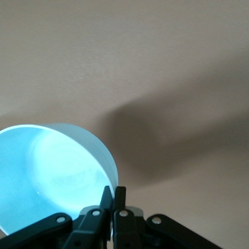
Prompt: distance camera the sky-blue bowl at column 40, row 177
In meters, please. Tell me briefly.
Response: Maybe 0.20 m.

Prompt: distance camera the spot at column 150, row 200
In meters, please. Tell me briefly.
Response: Maybe 0.30 m.

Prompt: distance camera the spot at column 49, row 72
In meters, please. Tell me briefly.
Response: Maybe 0.29 m.

